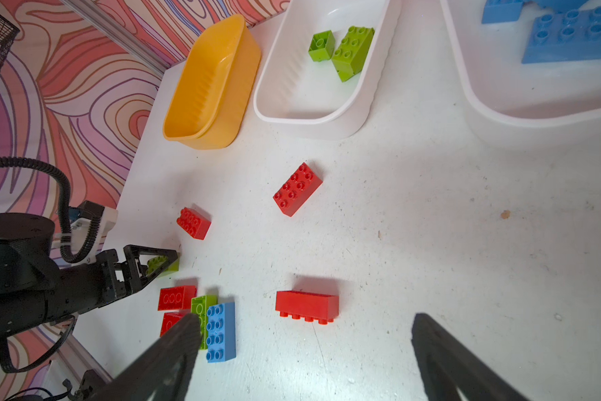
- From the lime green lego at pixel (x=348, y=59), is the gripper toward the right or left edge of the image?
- Left
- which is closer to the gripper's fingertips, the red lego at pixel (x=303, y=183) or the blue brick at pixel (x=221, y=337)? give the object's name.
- The red lego
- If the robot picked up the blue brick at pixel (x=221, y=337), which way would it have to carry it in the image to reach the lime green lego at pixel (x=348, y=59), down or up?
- Up
